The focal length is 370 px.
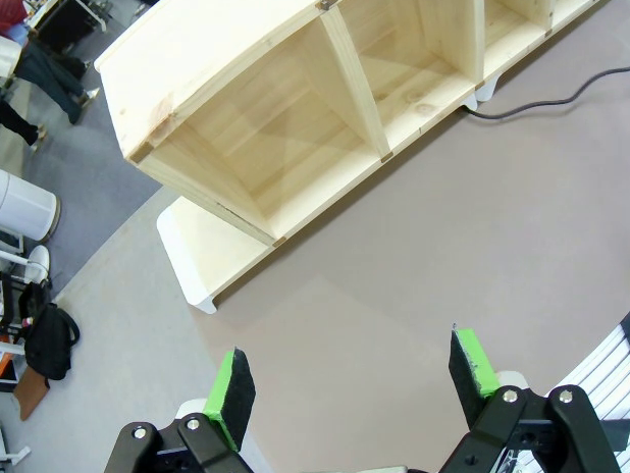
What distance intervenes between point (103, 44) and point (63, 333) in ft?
8.351

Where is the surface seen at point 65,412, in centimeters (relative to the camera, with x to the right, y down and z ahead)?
(-148.5, 104.1, 166.5)

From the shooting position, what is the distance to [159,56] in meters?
0.291

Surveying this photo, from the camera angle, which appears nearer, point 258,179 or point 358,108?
point 358,108

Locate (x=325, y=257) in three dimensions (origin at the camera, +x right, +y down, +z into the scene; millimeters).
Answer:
(16, 31, 554)

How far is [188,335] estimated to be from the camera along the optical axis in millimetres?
1536

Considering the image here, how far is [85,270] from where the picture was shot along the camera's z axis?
1.886m

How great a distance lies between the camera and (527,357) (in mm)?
418

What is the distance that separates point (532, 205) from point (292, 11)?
1.363 feet

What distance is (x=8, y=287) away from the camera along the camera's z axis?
1.660 metres

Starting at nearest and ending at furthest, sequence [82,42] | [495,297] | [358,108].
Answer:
1. [358,108]
2. [495,297]
3. [82,42]

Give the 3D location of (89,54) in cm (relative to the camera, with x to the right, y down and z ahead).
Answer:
(-211.1, -172.0, 271.5)

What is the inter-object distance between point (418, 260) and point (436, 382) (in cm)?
17.2

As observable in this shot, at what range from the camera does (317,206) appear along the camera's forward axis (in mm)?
505

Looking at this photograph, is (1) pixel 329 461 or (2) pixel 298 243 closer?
(1) pixel 329 461

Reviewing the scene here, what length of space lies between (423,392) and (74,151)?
280.9cm

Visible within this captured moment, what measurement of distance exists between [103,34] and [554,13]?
3688 mm

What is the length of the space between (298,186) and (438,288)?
0.803ft

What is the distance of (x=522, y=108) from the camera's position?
509mm

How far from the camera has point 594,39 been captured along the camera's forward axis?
0.491 m

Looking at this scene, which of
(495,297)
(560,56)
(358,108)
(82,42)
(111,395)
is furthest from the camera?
(82,42)

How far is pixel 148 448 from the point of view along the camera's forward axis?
76 millimetres

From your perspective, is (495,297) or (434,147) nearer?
(495,297)
